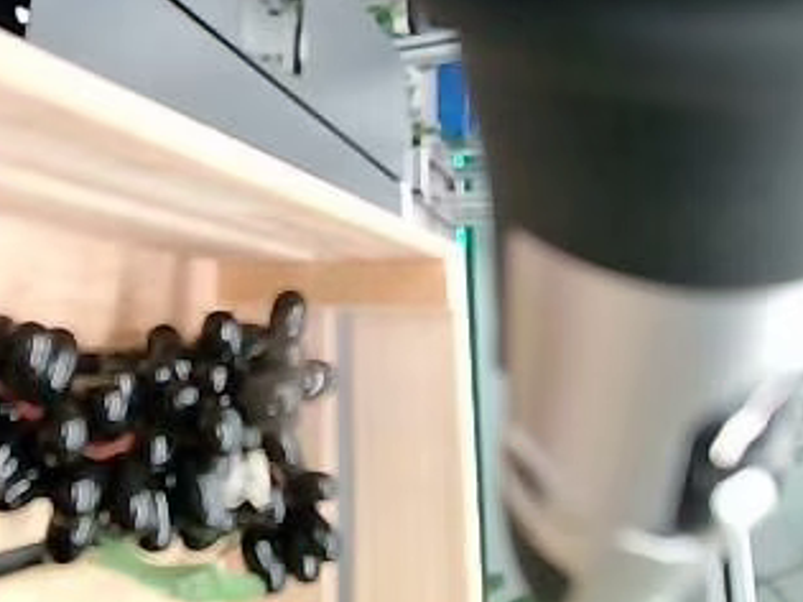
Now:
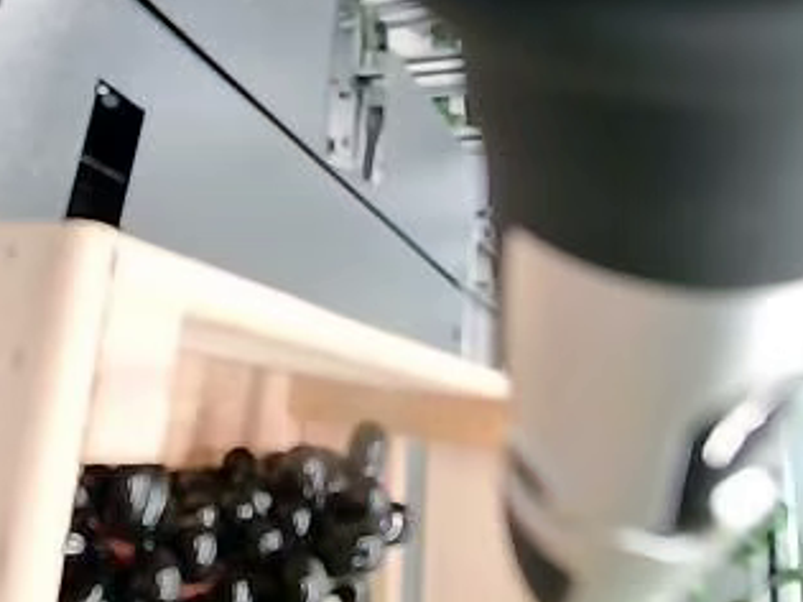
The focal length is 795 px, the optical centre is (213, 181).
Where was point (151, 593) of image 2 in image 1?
[58, 443]
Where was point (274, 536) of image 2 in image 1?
[189, 393]
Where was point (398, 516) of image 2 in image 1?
[320, 372]
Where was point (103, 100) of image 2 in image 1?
out of view
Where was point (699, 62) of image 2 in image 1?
on the gripper
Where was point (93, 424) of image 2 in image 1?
out of view
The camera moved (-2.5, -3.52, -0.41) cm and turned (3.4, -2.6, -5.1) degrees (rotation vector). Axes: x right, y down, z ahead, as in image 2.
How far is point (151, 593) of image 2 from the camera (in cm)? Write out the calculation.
Same point in image 1: (58, 443)
Lens distortion: small
Corrected for the turn = (58, 443) rotated by (-3.4, 2.6, 5.1) degrees = (67, 480)
Disparity in y = 480 − 593 = -113 px
Pixels from centre = 480 − 181 = 299 px
Depth = (focal length × move down − pixels from centre × move ahead) / disparity = (795 × (-3.52) − 299 × (-0.41)) / (-113) = (-2798.4 − (-122.59)) / (-113) = -2675.81 / (-113) = 23.7 cm
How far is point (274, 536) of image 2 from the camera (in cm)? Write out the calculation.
Same point in image 1: (189, 393)
Lens distortion: small
Corrected for the turn = (189, 393) rotated by (-3.4, 2.6, 5.1) degrees = (204, 443)
Disparity in y = 443 − 536 = -93 px
Pixels from centre = 443 − 181 = 262 px
Depth = (focal length × move down − pixels from centre × move ahead) / disparity = (795 × (-3.52) − 262 × (-0.41)) / (-93) = (-2798.4 − (-107.42)) / (-93) = -2690.98 / (-93) = 28.9 cm
